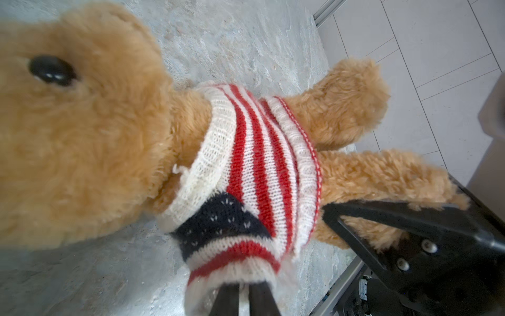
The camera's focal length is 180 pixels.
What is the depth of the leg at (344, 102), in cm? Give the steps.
True size ≈ 5.5 cm
Endpoints: (326, 75), (365, 132)
Apparent size = √((365 − 326)² + (132 − 75)²) = 69 px
Depth = focal length × true size / apparent size = 180 × 5.5 / 69 = 14.3 cm
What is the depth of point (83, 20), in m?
0.076
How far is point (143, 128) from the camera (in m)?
0.083
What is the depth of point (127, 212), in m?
0.088
